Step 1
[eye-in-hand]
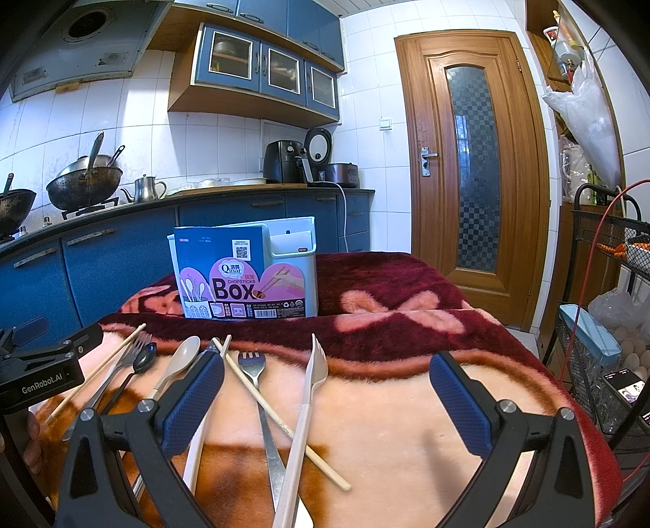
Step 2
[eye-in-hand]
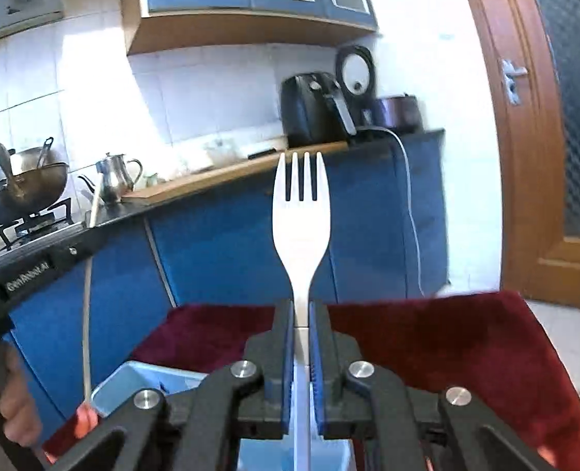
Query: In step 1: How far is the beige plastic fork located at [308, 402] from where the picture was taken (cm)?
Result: About 15.3 cm.
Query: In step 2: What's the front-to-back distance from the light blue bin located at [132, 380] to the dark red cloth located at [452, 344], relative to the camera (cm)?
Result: About 8.8 cm.
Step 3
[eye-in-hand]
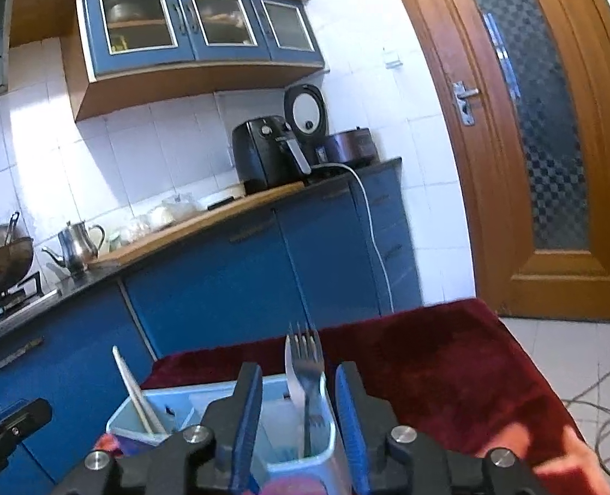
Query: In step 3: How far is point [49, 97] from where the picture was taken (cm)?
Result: About 85.5 cm.
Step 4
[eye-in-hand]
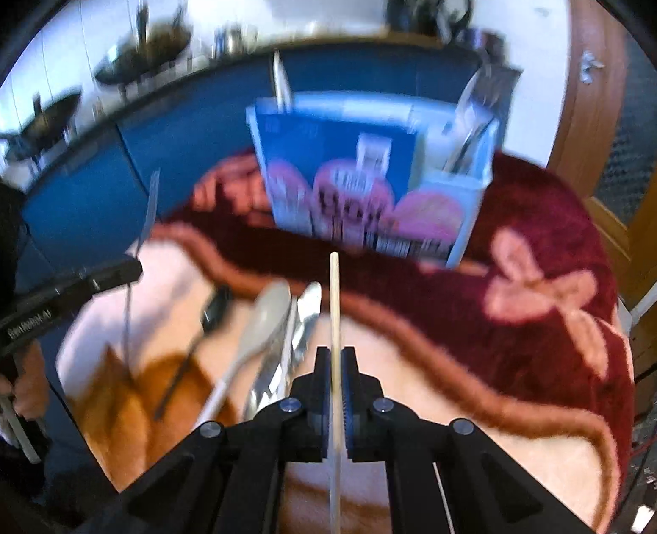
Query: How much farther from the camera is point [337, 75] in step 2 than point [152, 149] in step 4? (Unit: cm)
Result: 79.7 cm.
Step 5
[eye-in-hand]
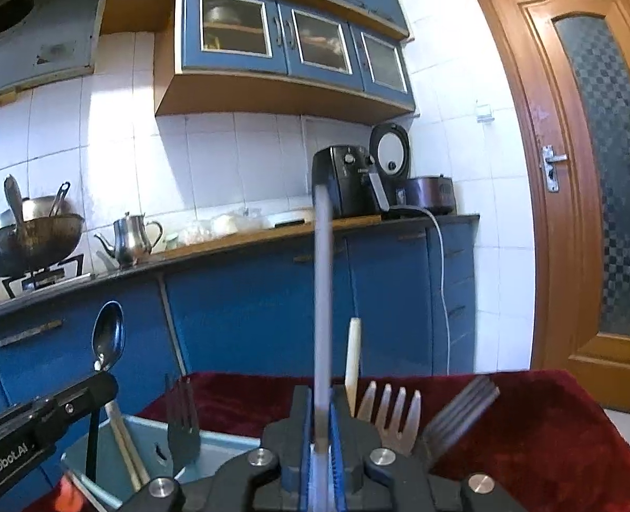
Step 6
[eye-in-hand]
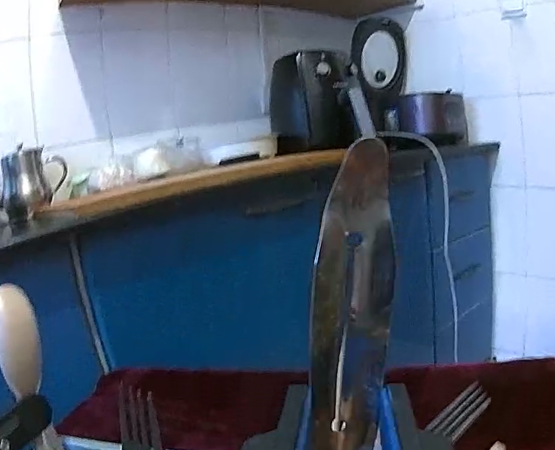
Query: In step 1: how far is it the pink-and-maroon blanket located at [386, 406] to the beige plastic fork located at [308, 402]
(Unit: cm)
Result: About 5.2 cm.
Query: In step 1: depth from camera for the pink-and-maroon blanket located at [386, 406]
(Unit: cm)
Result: About 14.9 cm.
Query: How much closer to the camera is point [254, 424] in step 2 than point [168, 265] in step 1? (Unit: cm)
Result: 57.5 cm.
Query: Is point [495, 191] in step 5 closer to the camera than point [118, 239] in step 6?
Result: No.
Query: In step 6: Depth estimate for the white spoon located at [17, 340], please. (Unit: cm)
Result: About 18.5 cm.
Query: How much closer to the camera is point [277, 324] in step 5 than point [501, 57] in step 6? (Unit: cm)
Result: 52.6 cm.
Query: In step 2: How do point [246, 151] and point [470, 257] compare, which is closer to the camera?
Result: Point [246, 151].
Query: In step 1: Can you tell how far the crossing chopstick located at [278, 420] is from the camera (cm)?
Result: About 13.8 cm.
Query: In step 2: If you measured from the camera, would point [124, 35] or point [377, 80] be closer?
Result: Point [124, 35].
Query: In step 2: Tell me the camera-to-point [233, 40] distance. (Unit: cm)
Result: About 109.5 cm.
